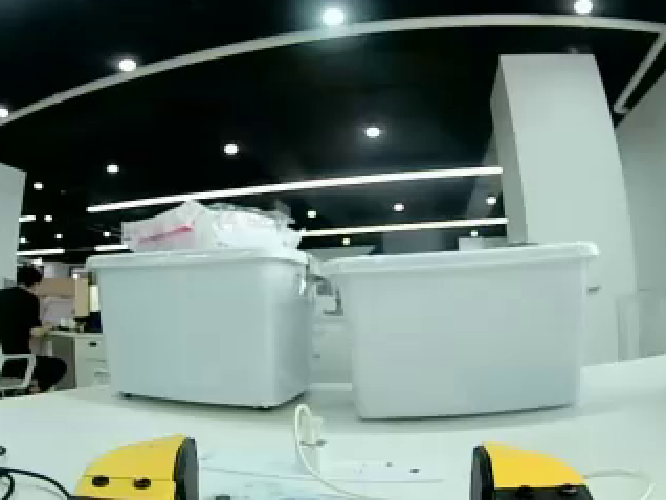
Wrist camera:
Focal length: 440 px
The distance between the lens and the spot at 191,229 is 75.8 cm.
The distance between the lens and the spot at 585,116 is 254.1 cm.
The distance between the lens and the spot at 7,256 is 421.8 cm.
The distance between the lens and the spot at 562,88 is 260.7 cm.
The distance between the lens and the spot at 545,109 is 261.4 cm.
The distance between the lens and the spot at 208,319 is 72.8 cm.
